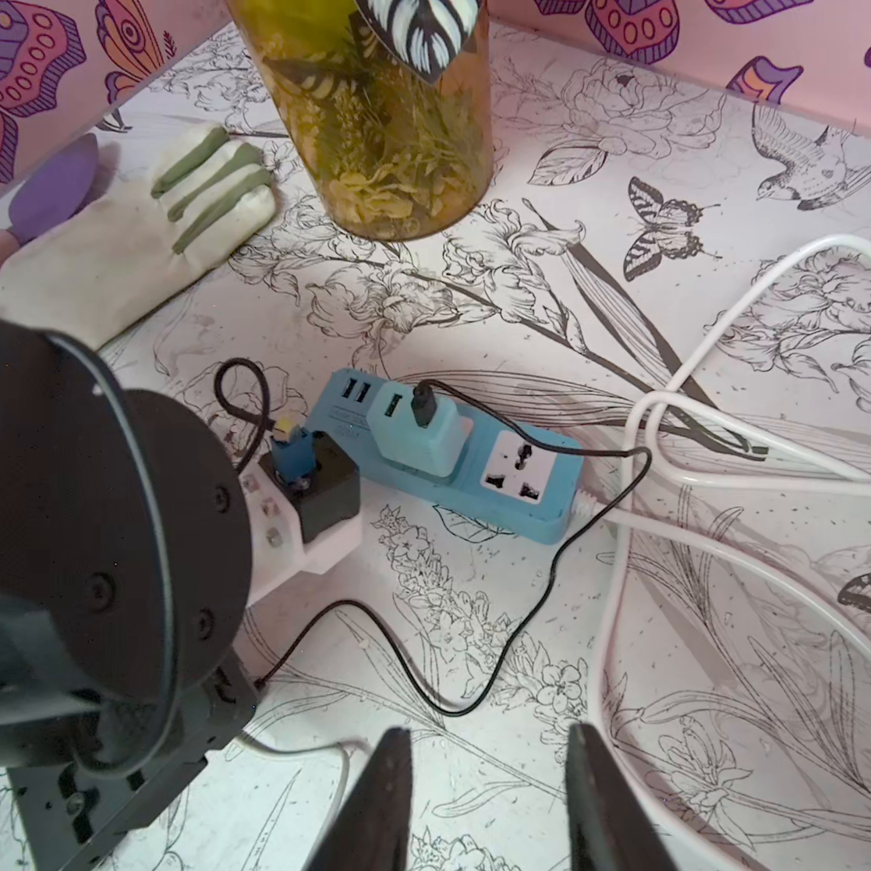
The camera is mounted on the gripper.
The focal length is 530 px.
Could you estimate how far the blue power strip at (x=533, y=511) is from the camera?
=> Estimated at 10.6 inches.
Which way to the blue power strip at (x=533, y=511) from the tool tip, left or right?
=> Confirmed: right.
Going 3.8 inches along the direction the fingers point: short of the teal charger block at (x=419, y=446) still?
=> Yes
Which side would I find the teal charger block at (x=419, y=446) on relative to my fingers, left or right?
=> Left, that's it.
